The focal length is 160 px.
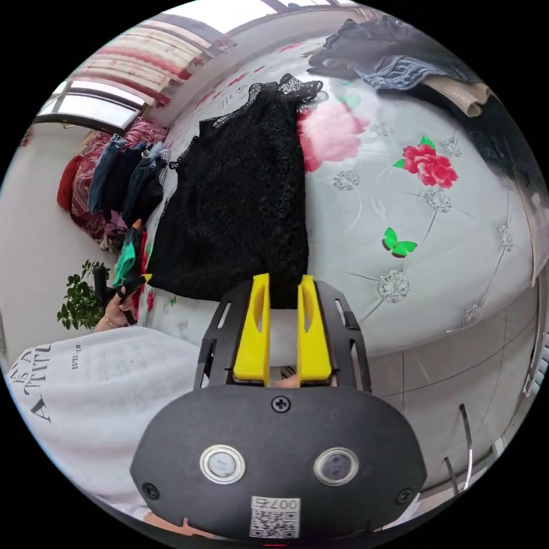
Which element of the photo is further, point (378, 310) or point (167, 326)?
point (167, 326)

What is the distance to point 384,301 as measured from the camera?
0.473ft

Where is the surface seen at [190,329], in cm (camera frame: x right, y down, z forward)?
(-18.5, 10.4, 31.2)

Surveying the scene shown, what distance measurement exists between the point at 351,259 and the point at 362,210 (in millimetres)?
62

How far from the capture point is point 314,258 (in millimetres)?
188

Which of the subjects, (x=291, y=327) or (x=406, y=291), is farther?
(x=291, y=327)

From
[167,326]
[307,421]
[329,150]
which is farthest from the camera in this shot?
[167,326]

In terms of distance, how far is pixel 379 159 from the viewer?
15.0 centimetres

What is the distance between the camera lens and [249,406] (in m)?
0.043

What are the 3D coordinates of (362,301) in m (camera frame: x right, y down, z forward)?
(0.092, 0.022, 0.156)

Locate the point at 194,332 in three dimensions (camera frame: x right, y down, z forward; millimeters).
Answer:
(-173, 108, 304)

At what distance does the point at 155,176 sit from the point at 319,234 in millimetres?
793

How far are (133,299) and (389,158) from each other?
37.52 inches

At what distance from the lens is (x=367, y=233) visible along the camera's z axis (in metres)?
0.158

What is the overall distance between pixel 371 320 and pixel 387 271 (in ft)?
0.179

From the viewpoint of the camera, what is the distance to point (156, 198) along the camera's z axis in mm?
529

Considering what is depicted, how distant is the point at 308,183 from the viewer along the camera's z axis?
20.1 centimetres

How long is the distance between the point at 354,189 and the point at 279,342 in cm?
22.1

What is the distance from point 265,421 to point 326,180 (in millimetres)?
245

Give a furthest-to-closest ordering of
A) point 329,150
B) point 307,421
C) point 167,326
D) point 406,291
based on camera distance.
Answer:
point 167,326 → point 329,150 → point 406,291 → point 307,421

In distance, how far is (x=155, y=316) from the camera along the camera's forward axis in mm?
436

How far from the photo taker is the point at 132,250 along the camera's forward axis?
497mm
